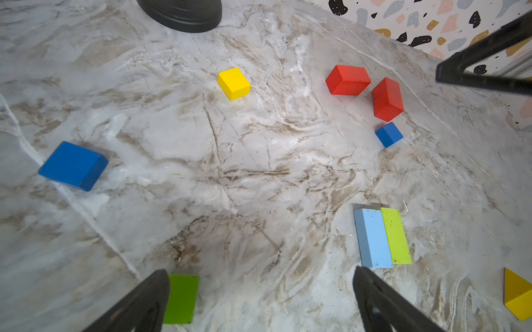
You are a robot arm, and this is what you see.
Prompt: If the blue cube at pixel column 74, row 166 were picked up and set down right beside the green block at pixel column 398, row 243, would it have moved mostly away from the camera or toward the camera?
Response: Away from the camera

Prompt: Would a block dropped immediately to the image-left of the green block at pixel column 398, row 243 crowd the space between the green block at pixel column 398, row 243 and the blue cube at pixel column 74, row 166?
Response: Yes

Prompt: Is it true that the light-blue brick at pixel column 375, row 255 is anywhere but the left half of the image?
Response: Yes

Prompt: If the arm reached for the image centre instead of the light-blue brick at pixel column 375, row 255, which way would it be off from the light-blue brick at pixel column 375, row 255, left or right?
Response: Left

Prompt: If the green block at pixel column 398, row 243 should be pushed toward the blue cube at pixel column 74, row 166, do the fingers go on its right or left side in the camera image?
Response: Right

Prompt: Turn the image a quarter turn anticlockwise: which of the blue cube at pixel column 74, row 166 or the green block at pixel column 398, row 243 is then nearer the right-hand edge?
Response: The green block

